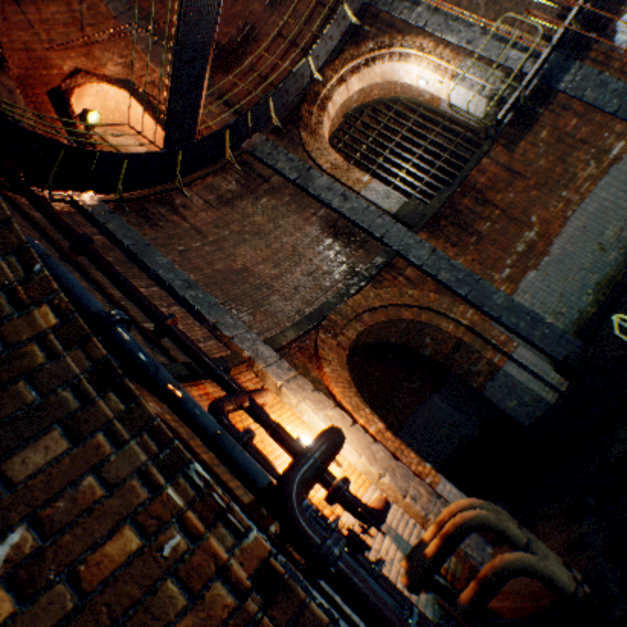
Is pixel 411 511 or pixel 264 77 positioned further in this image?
pixel 264 77

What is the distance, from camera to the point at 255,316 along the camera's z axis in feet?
30.8

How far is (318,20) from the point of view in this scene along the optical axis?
13.8 m

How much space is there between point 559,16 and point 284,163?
23.6ft

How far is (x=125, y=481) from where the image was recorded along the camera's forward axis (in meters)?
1.37

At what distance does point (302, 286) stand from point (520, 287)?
16.2ft

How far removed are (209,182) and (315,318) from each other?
194 inches

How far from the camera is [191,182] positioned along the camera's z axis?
468 inches

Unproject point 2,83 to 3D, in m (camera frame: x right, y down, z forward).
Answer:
(-7.05, -5.22, 9.81)

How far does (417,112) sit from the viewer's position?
16.0m

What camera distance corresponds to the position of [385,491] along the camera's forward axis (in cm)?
730

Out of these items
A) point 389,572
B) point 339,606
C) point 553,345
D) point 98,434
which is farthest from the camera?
point 553,345

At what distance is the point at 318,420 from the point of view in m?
7.55

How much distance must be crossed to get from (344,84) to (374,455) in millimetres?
10494

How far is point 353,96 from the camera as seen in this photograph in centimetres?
1562

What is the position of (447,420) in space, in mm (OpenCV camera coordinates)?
(3274, 2619, 13177)

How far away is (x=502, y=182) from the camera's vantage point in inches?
488

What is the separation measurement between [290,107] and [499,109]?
541 centimetres

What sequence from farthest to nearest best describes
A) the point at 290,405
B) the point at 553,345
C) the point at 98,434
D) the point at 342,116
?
the point at 342,116 → the point at 553,345 → the point at 290,405 → the point at 98,434

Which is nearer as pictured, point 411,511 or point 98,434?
point 98,434

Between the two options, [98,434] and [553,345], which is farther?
[553,345]

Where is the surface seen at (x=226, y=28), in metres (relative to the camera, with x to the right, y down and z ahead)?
(-2.63, -8.65, 13.84)

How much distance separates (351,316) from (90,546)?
9264mm
